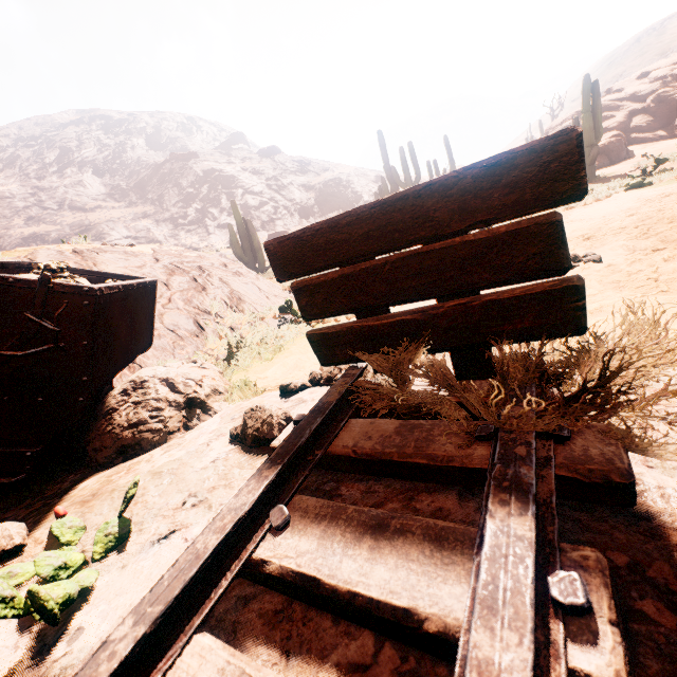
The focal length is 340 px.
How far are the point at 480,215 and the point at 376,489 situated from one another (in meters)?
1.01

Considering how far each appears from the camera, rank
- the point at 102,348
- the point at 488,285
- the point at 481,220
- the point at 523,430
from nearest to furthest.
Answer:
the point at 523,430, the point at 481,220, the point at 488,285, the point at 102,348

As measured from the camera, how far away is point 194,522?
1.34 metres

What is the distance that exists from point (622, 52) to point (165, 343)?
10121cm

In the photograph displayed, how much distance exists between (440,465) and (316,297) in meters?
0.85

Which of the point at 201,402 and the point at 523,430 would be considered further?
the point at 201,402

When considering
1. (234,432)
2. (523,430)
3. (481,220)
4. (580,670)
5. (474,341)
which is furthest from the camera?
(234,432)

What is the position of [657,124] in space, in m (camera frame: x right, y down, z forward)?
(17.99, -12.08, 19.09)

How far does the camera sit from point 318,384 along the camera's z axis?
2.51 meters

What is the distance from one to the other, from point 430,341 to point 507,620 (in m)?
0.93

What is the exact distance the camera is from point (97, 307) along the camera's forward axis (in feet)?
6.52

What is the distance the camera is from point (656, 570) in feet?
2.47

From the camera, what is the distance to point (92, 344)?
197 cm

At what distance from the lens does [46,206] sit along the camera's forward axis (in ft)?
172

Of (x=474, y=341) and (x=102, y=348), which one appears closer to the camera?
(x=474, y=341)

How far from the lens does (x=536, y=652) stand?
55cm

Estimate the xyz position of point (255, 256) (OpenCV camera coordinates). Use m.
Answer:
(-4.60, -4.54, 18.77)

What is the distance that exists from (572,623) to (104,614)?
1.26 meters

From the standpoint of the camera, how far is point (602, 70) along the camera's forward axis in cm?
6756

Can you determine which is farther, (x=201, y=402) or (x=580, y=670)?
(x=201, y=402)

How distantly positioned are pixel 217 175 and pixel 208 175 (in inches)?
53.4

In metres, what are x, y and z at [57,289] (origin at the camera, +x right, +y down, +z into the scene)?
(-1.55, -0.27, 1.87)

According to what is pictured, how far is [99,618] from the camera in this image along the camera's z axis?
102 centimetres
